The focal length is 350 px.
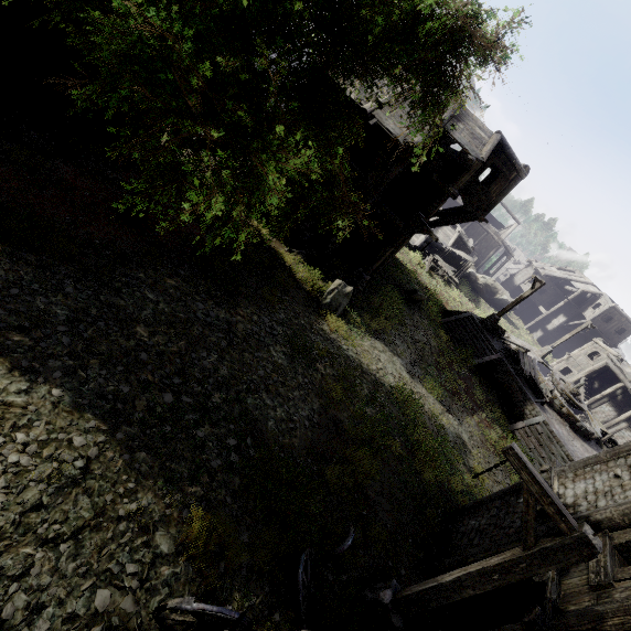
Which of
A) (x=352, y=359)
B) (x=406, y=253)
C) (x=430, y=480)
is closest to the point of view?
(x=430, y=480)

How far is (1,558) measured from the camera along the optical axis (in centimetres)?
430

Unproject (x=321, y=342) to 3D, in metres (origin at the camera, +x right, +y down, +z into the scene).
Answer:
(0.26, 0.96, 12.61)

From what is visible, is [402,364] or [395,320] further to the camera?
[395,320]

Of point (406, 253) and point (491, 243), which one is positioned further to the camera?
point (491, 243)

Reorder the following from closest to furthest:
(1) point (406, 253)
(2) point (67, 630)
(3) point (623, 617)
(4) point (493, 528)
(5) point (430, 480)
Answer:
(2) point (67, 630)
(3) point (623, 617)
(4) point (493, 528)
(5) point (430, 480)
(1) point (406, 253)

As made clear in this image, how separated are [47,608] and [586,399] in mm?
40378

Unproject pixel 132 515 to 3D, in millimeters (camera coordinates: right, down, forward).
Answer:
(-2676, 2953, 5381)

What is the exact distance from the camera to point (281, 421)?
345 inches

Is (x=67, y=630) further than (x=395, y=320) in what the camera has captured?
No

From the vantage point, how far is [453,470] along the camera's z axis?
1291 cm

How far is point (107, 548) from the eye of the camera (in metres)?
4.93

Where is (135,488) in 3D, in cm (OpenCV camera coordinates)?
(-281, 270, 571)

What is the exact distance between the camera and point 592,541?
4473 millimetres

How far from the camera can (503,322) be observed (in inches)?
1503

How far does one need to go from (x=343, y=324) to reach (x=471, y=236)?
127ft

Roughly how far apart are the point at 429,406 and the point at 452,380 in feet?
14.5

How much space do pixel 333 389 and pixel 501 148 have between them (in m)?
14.8

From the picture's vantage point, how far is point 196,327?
361 inches

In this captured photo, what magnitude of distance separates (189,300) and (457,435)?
12.6 m

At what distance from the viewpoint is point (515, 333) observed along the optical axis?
37.9m

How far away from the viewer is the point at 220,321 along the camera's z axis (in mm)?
9868

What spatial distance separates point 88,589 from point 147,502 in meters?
1.21
